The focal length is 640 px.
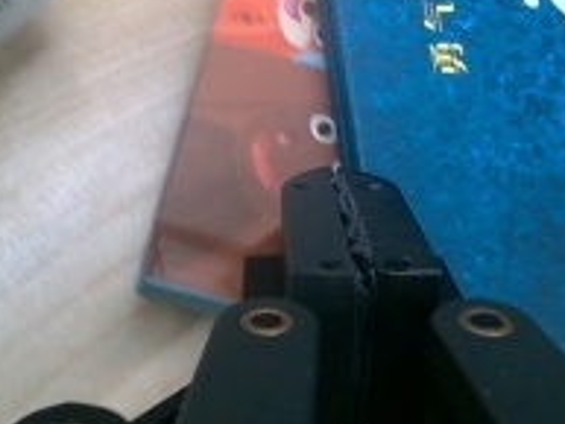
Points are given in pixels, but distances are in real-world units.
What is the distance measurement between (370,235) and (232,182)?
0.110 ft

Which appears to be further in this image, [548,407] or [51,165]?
[51,165]

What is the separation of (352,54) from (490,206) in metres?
0.033

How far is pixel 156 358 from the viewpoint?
0.390 ft

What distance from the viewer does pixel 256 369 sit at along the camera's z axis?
0.066 meters

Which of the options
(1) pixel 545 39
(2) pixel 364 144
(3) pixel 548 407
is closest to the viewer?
(3) pixel 548 407

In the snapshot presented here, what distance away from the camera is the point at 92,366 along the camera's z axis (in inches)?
4.53

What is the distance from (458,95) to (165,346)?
70 mm

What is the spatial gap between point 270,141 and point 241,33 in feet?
0.073

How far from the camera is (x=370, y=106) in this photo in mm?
102

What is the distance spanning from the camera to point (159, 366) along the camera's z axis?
0.119 m

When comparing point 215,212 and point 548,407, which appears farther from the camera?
point 215,212

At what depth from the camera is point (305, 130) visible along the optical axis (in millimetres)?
110

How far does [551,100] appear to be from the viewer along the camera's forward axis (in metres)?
0.117

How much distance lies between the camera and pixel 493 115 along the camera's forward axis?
0.111 m

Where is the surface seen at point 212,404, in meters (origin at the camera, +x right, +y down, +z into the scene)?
(-0.007, 0.019, 0.061)

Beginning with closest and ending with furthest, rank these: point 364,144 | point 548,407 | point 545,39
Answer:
point 548,407 → point 364,144 → point 545,39

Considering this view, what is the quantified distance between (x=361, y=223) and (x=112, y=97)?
6.8 centimetres

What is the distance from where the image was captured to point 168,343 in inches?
4.73

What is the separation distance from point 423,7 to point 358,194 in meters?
0.042

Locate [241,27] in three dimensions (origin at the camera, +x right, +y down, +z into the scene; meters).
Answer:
(-0.008, -0.035, 0.120)

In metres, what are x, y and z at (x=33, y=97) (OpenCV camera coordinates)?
(-0.050, -0.023, 0.126)
